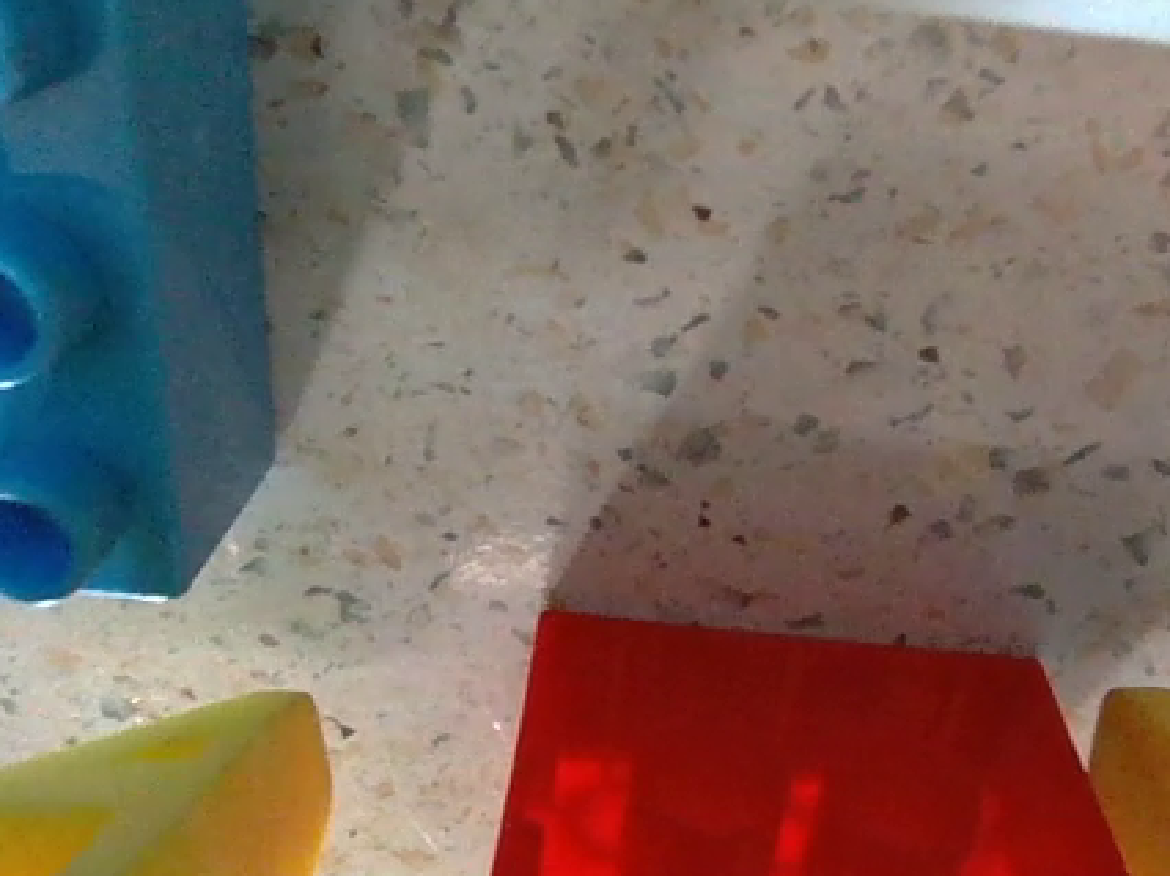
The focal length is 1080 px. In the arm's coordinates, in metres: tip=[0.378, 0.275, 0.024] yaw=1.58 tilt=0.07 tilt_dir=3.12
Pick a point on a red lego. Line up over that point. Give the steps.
Red lego: at (797, 775)
Where the gripper would land: (706, 745)
Error right in the image ~ 0.007 m
Error up in the image ~ 0.002 m
Image right, in the arm's axes = (cos(yaw), sin(yaw)) = (cos(1.58), sin(1.58)) = (-0.009, 1.000)
Image up, in the arm's axes = (-sin(yaw), cos(yaw)) = (-1.000, -0.009)
Move = error right * image right + error up * image up = 0.007 * (-0.009, 1.000) + 0.002 * (-1.000, -0.009) = (-0.002, 0.007) m
Target = tip + move = (0.378, 0.275) + (-0.002, 0.007) = (0.376, 0.282) m
Length of the move = sqrt((-0.002)**2 + 0.007**2) = 0.007 m
Lined up before moving (within 0.02 m)? 0.007 < 0.02, so yes
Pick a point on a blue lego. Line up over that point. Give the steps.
Blue lego: at (15, 226)
Where the gripper would land: (706, 745)
Error right in the image ~ -0.040 m
Error up in the image ~ 0.050 m
Image right, in the arm's axes = (cos(yaw), sin(yaw)) = (cos(1.58), sin(1.58)) = (-0.009, 1.000)
Image up, in the arm's axes = (-sin(yaw), cos(yaw)) = (-1.000, -0.009)
Move = error right * image right + error up * image up = -0.040 * (-0.009, 1.000) + 0.050 * (-1.000, -0.009) = (-0.050, -0.040) m
Target = tip + move = (0.378, 0.275) + (-0.050, -0.040) = (0.328, 0.235) m
Length of the move = sqrt((-0.050)**2 + (-0.040)**2) = 0.064 m
Lined up before moving (within 0.02 m)? 0.064 >= 0.02, so no
